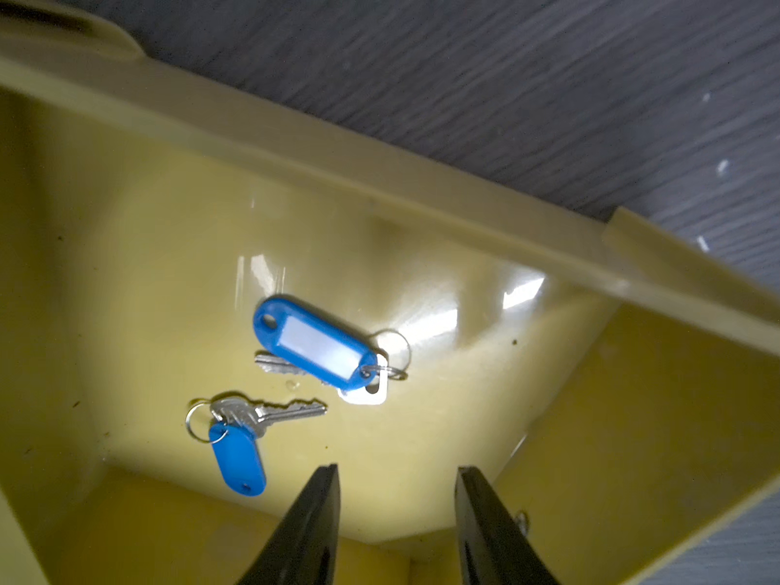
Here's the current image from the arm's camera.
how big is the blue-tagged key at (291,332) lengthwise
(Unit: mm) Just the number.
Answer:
50
